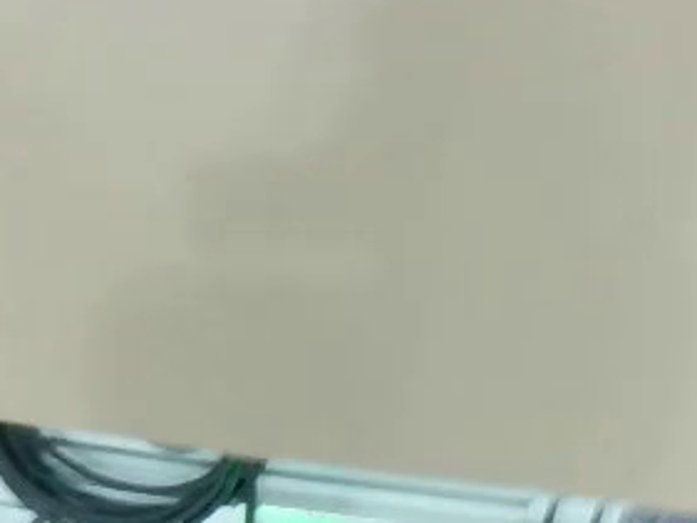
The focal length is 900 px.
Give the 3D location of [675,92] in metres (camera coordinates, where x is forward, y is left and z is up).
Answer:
(0.272, -0.104, 0.055)

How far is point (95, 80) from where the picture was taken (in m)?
0.282

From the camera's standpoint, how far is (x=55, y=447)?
0.521m

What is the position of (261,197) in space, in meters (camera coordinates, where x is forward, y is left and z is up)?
(0.296, 0.028, 0.021)

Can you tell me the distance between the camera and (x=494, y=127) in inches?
11.05

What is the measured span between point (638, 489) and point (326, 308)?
14.4cm

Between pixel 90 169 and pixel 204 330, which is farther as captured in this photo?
pixel 204 330

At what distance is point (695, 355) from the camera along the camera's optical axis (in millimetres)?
309

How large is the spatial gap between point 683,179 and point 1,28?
0.229 metres

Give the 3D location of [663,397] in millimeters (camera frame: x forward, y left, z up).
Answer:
(317, -117, -49)

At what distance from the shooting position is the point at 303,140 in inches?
11.28

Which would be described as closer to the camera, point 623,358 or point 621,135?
point 621,135

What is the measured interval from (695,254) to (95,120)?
0.677 ft

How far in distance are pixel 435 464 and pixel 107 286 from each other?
14.0 cm

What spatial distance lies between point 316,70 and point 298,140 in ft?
0.077

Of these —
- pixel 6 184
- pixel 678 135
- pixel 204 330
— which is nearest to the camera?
pixel 678 135

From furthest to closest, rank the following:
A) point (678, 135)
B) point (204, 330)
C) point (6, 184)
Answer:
point (204, 330) → point (6, 184) → point (678, 135)

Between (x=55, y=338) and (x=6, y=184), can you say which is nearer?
(x=6, y=184)

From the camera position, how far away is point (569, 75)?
0.272 m

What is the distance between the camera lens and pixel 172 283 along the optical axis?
1.022 ft

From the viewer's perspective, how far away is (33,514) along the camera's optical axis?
553 mm

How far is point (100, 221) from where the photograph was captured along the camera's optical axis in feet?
0.994

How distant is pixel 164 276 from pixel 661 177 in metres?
0.172
